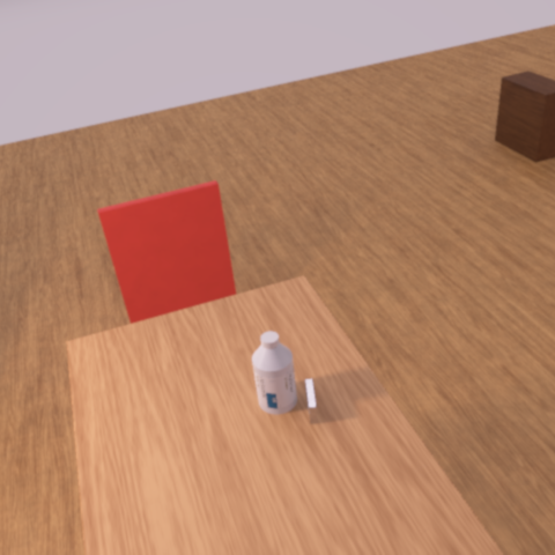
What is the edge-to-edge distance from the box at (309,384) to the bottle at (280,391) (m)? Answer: Approximately 0.018 m
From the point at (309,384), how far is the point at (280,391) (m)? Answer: Approximately 0.057 m
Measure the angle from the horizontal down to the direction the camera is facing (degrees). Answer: Approximately 34°
